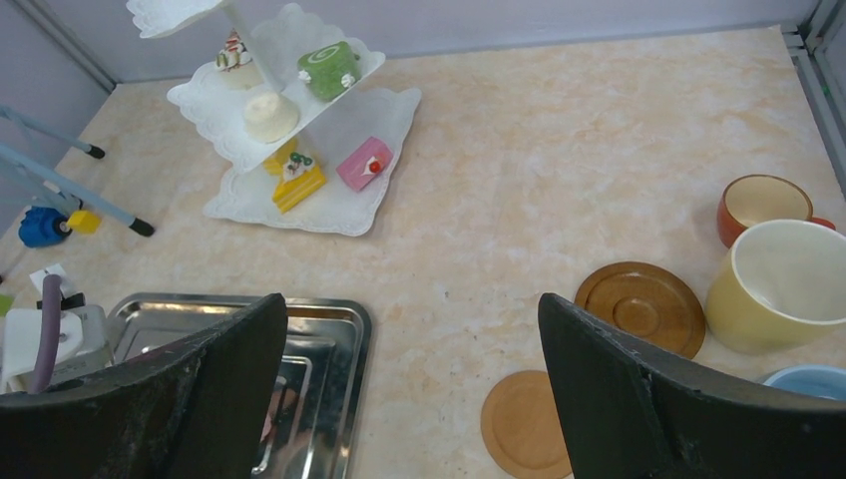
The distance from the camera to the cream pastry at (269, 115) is 430 mm.
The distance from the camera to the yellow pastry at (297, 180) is 543 mm.
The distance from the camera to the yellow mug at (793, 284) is 353 mm.
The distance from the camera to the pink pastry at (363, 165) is 530 mm.
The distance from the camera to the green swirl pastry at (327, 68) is 422 mm.
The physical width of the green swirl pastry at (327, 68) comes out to 58 mm.
